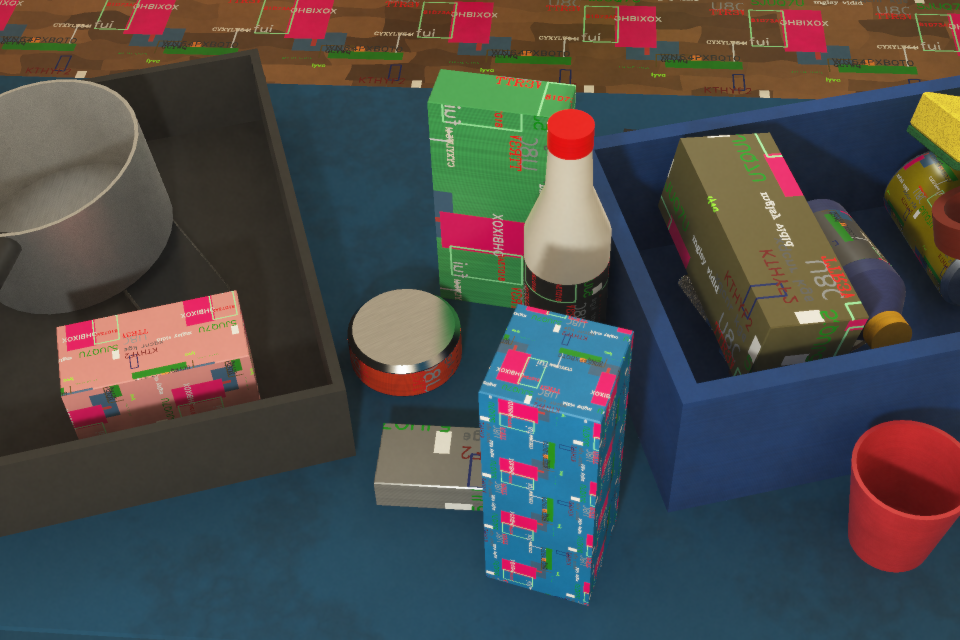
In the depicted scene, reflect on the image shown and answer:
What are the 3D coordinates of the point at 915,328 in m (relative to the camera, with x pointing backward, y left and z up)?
(-1.022, -0.335, -0.007)

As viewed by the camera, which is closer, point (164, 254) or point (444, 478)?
point (444, 478)

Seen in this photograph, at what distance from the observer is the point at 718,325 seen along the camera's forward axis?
937 mm

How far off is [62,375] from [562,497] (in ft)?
1.193

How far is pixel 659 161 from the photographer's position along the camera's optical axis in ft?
3.339

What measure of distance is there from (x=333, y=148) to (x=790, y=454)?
507mm

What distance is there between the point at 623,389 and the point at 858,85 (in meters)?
1.937

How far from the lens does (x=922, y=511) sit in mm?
899

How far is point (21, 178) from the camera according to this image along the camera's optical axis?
113.0 cm

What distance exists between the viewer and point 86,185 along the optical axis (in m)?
1.130

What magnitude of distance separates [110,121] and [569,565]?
544 mm

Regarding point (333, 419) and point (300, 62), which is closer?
point (333, 419)

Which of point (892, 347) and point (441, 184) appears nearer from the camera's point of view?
point (892, 347)

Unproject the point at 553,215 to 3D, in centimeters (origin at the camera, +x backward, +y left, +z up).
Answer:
(-87.9, -4.9, 6.9)

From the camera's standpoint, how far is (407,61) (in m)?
2.634

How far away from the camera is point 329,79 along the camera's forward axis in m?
2.602

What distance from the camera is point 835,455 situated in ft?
2.999
